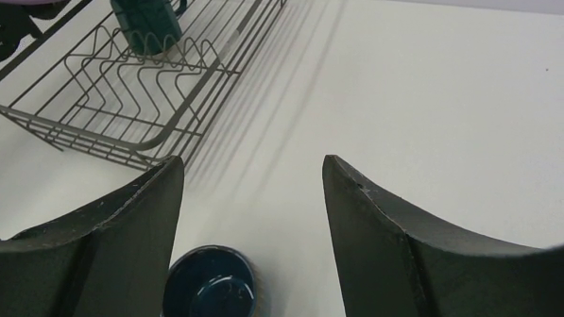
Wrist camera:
sideways move to the rack at pixel 115,105 (centimetres; use signs: + is left): 20
fingertip-to-dark-blue cup at pixel 214,297 lateral offset (centimetres; positive means left): 4
the rack at pixel 115,105 approach depth from fingertips (centimetres): 26
